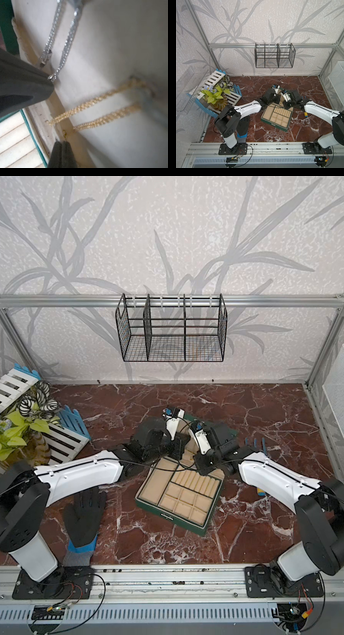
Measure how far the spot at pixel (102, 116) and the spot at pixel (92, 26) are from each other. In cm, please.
~4.5 centimetres
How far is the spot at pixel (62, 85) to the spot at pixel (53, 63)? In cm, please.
~1.7 centimetres
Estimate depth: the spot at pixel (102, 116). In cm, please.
~6.9 centimetres
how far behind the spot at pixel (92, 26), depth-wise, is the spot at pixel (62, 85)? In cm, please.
~4.0 centimetres
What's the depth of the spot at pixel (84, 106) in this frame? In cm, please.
~7.6 centimetres
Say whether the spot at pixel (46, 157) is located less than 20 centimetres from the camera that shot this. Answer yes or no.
yes
